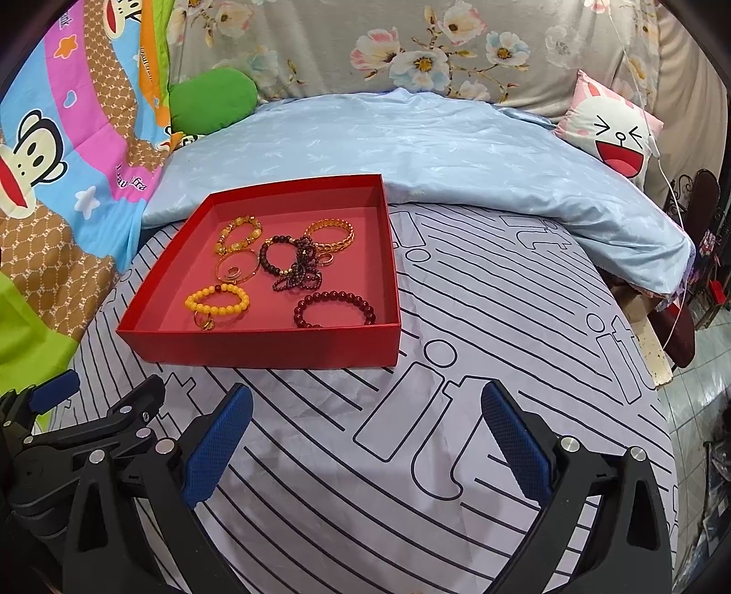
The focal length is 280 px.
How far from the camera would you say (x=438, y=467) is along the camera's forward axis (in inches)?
6.08

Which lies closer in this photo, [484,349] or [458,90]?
[484,349]

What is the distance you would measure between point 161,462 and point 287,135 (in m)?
0.648

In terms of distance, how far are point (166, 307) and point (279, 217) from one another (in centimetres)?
18.4

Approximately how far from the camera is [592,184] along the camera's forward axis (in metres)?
0.410

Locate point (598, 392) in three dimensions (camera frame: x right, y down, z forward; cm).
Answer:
(19.4, 7.1, 16.9)

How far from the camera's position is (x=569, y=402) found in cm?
17.0

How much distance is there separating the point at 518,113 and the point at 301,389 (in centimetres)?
112.9

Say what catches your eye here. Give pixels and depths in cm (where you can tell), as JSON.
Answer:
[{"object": "shallow red box", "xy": [274, 345], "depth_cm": 17.8}, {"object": "gold charm", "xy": [207, 324]}, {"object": "pink face pillow", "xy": [612, 127]}]

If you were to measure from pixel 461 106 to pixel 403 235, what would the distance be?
75.9cm

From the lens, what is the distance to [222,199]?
33.2 centimetres

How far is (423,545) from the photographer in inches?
4.76

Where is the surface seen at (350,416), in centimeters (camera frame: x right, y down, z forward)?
(-1.1, 7.3, 18.1)

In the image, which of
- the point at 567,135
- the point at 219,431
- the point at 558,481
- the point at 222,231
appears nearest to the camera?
the point at 558,481

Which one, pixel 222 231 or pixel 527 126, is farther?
pixel 527 126

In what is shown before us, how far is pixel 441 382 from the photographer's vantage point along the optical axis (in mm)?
194

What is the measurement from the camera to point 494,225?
0.326 metres

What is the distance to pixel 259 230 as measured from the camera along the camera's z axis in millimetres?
323
